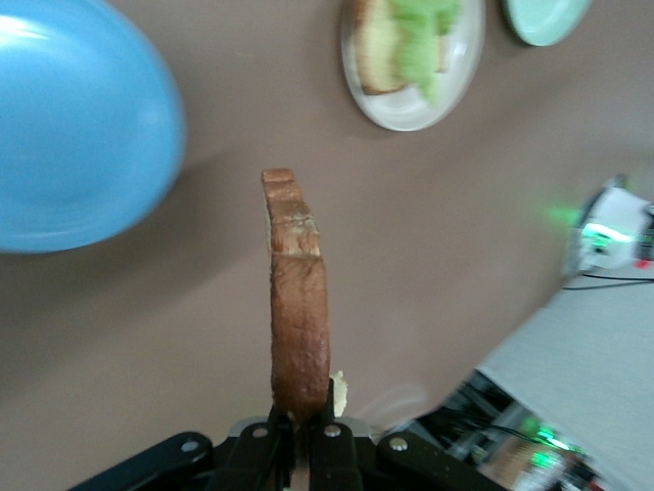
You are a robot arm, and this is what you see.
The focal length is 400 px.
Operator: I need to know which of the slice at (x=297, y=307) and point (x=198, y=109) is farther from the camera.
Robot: point (x=198, y=109)
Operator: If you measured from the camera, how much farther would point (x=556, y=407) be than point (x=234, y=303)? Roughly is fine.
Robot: approximately 37 cm
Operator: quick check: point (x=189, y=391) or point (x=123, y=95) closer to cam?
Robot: point (x=123, y=95)
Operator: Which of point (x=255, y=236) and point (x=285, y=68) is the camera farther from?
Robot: point (x=255, y=236)
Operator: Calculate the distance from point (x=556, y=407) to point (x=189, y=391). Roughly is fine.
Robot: approximately 77 cm
